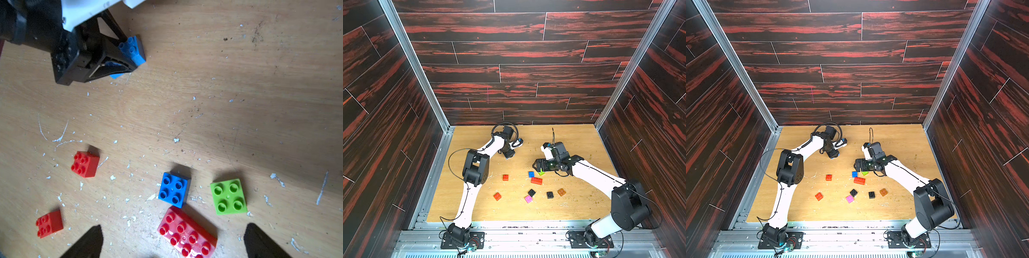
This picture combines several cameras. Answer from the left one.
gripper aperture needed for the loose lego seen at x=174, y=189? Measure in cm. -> About 3.4 centimeters.
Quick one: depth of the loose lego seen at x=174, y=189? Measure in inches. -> About 7.5 inches.
